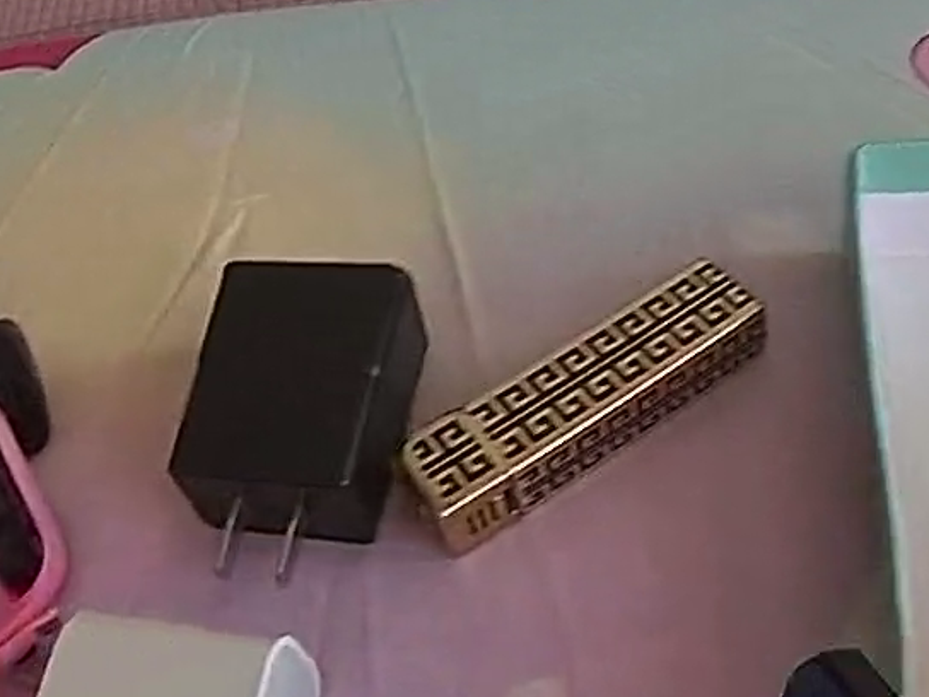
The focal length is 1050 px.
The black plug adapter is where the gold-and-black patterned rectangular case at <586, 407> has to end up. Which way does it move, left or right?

left

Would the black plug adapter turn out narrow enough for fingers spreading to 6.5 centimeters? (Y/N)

Y

